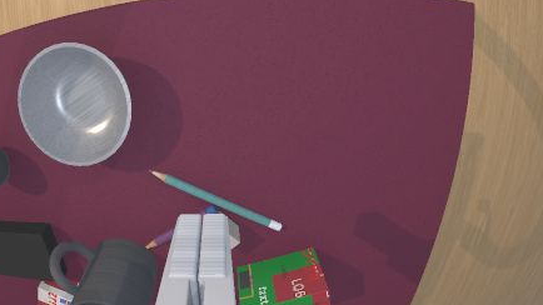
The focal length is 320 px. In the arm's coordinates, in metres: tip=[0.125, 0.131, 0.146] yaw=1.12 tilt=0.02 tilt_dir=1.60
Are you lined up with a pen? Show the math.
Pen: pixel (217, 200)
Going straight down, the gripper lands at: (210, 132)
Gap right in the image ≈ 0.004 m
Gap up in the image ≈ -0.059 m
Image right, in the arm's axes = (cos(yaw), sin(yaw)) = (cos(1.12), sin(1.12)) = (0.436, 0.900)
Image up, in the arm's axes = (-sin(yaw), cos(yaw)) = (-0.900, 0.436)
Move = gap right * image right + gap up * image up = 0.004 * (0.436, 0.900) + (-0.059) * (-0.900, 0.436) = (0.055, -0.022) m
Goal = tip + move = (0.125, 0.131) + (0.055, -0.022) = (0.180, 0.109) m
Distance to move = sqrt(0.055^2 + (-0.022)^2) = 0.059 m
Lined up (within 0.02 m)? 0.059 >= 0.02, so no
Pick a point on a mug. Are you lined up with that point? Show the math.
Mug: pixel (108, 283)
Going straight down, the gripper lands at: (210, 132)
Gap right in the image ≈ -0.090 m
Gap up in the image ≈ -0.108 m
Image right, in the arm's axes = (cos(yaw), sin(yaw)) = (cos(1.12), sin(1.12)) = (0.436, 0.900)
Image up, in the arm's axes = (-sin(yaw), cos(yaw)) = (-0.900, 0.436)
Move = gap right * image right + gap up * image up = -0.090 * (0.436, 0.900) + (-0.108) * (-0.900, 0.436) = (0.058, -0.128) m
Goal = tip + move = (0.125, 0.131) + (0.058, -0.128) = (0.183, 0.003) m
Distance to move = sqrt(0.058^2 + (-0.128)^2) = 0.141 m
Lined up (within 0.02 m)? 0.141 >= 0.02, so no
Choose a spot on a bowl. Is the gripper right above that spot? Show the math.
Bowl: pixel (74, 104)
Going straight down, the gripper lands at: (210, 132)
Gap right in the image ≈ -0.110 m
Gap up in the image ≈ 0.030 m
Image right, in the arm's axes = (cos(yaw), sin(yaw)) = (cos(1.12), sin(1.12)) = (0.436, 0.900)
Image up, in the arm's axes = (-sin(yaw), cos(yaw)) = (-0.900, 0.436)
Move = gap right * image right + gap up * image up = -0.110 * (0.436, 0.900) + 0.030 * (-0.900, 0.436) = (-0.075, -0.086) m
Goal = tip + move = (0.125, 0.131) + (-0.075, -0.086) = (0.050, 0.045) m
Distance to move = sqrt((-0.075)^2 + (-0.086)^2) = 0.114 m
Lined up (within 0.02 m)? 0.114 >= 0.02, so no
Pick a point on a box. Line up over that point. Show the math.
Box: pixel (284, 289)
Going straight down, the gripper lands at: (210, 132)
Gap right in the image ≈ 0.063 m
Gap up in the image ≈ -0.134 m
Image right, in the arm's axes = (cos(yaw), sin(yaw)) = (cos(1.12), sin(1.12)) = (0.436, 0.900)
Image up, in the arm's axes = (-sin(yaw), cos(yaw)) = (-0.900, 0.436)
Move = gap right * image right + gap up * image up = 0.063 * (0.436, 0.900) + (-0.134) * (-0.900, 0.436) = (0.148, -0.002) m
Goal = tip + move = (0.125, 0.131) + (0.148, -0.002) = (0.273, 0.129) m
Distance to move = sqrt(0.148^2 + (-0.002)^2) = 0.148 m
Lined up before the move (within 0.02 m)? 0.148 >= 0.02, so no
